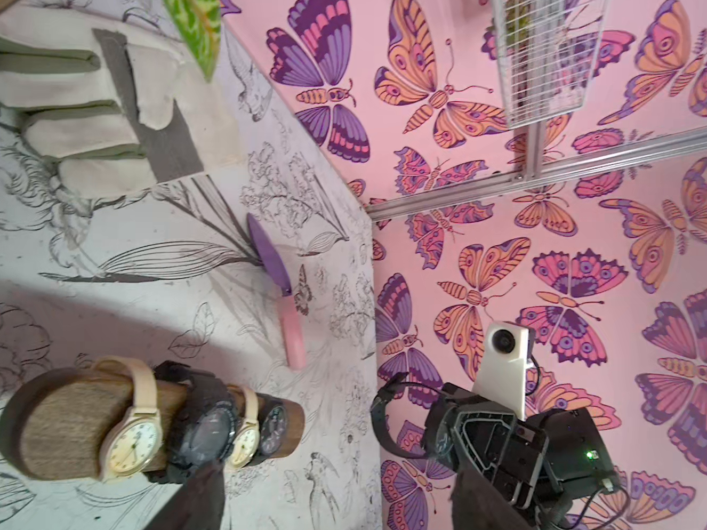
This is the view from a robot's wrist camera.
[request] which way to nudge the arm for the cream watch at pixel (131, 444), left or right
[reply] left
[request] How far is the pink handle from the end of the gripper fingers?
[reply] 40 cm
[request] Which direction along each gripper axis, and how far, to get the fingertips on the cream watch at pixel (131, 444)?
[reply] left 12 cm; down 8 cm; forward 8 cm
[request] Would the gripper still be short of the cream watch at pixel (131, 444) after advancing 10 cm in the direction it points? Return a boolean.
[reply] false
